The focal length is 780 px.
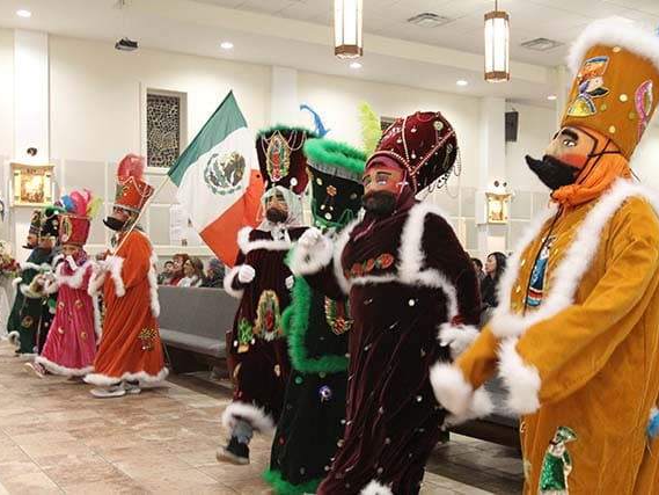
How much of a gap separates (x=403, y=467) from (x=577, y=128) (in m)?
1.35

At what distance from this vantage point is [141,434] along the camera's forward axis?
16.2ft

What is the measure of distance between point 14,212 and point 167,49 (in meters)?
3.43

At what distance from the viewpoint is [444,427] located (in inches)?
113

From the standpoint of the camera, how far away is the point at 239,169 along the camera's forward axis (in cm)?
548

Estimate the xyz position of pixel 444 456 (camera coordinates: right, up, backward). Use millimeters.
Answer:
(664, -1207, -4482)

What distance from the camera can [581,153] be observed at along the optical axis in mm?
1975

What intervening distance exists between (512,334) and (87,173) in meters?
11.0

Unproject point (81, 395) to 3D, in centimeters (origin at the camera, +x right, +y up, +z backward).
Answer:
(-198, -119, -632)

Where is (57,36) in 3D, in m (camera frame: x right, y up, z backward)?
(-4.04, 3.13, -11.71)

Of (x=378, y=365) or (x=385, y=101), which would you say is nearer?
(x=378, y=365)

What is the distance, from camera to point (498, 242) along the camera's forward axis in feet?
50.0

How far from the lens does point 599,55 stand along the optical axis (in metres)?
2.02

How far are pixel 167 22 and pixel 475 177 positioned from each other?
23.0 ft

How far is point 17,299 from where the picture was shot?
892 centimetres

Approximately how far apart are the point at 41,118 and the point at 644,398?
36.6 ft

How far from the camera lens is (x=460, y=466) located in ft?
14.0

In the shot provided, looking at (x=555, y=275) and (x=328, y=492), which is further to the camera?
(x=328, y=492)

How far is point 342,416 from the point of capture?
3434 millimetres

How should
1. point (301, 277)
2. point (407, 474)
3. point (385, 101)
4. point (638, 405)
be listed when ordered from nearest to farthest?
point (638, 405)
point (407, 474)
point (301, 277)
point (385, 101)

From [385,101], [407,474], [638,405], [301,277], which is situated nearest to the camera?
[638,405]

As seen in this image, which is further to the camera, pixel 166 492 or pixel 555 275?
pixel 166 492

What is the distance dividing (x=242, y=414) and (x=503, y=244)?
39.4ft
